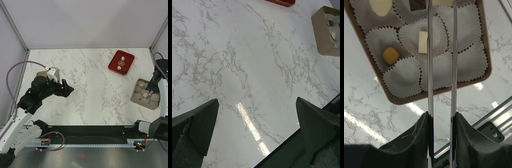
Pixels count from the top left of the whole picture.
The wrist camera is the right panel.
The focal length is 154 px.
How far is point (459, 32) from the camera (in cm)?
25.1
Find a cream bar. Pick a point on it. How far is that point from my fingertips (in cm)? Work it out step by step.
Where the fingertips would meet: at (442, 116), depth: about 14.9 cm
Cream bar: at (423, 41), depth: about 26.1 cm
Ahead = object depth - fingertip depth = 26.1 - 14.9 = 11.2 cm
Right of the fingertips: about -3.3 cm
Down from the fingertips: about -11.1 cm
Total distance = sqrt(ahead^2 + right^2 + down^2) = sqrt(11.2^2 + (-3.3)^2 + (-11.1)^2) = 16.1 cm
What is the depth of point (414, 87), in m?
0.296
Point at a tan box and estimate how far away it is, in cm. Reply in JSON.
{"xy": [486, 43], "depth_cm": 25.0}
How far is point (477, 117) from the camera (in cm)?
36.1
